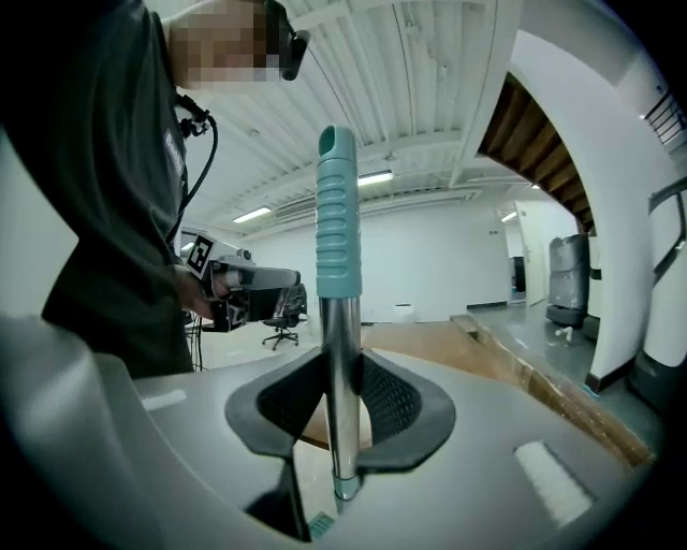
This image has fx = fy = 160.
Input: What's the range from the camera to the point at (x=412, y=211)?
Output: 317.8 cm
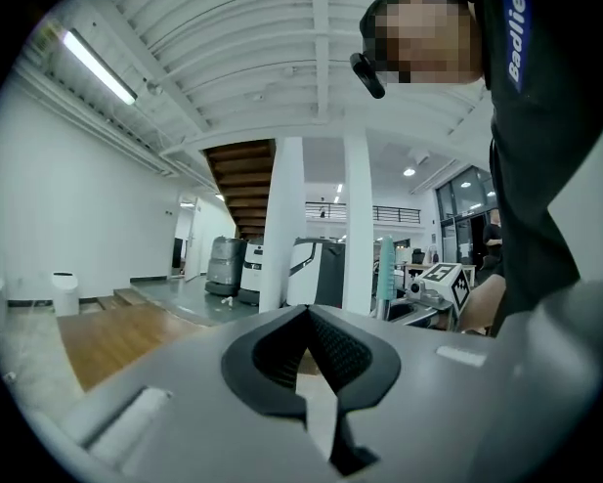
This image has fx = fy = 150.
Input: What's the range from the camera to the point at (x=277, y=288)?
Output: 175.0 cm
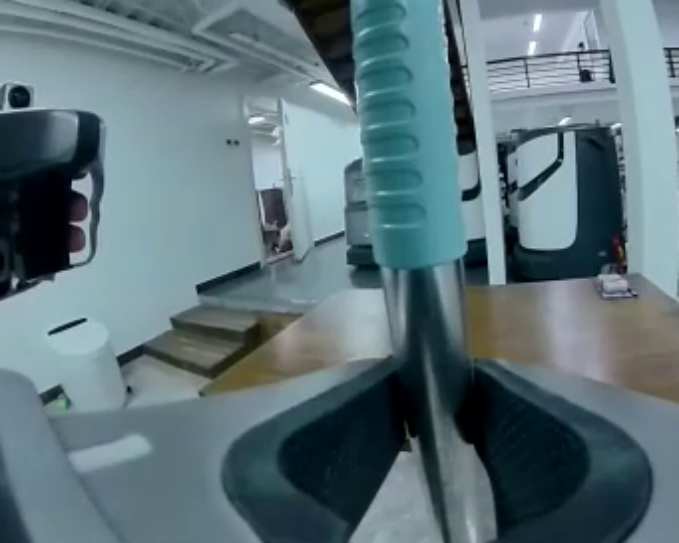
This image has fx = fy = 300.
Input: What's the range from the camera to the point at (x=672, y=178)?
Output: 79.7 cm
